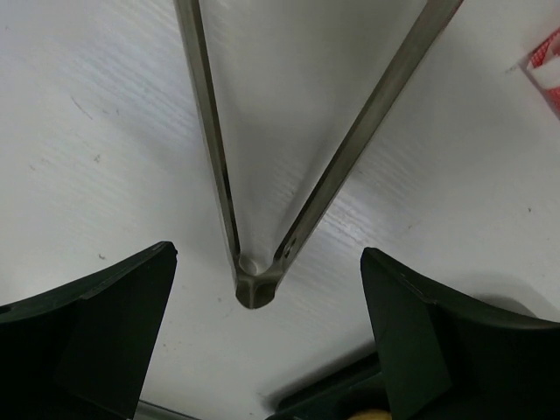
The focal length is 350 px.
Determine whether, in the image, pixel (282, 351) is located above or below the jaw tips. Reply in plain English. In the image, pixel (282, 351) is below the jaw tips.
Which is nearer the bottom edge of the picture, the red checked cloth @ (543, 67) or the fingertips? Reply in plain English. The fingertips are closer to the bottom edge than the red checked cloth @ (543, 67).
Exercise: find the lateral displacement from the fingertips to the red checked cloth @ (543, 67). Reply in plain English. 100 millimeters right, more or less.
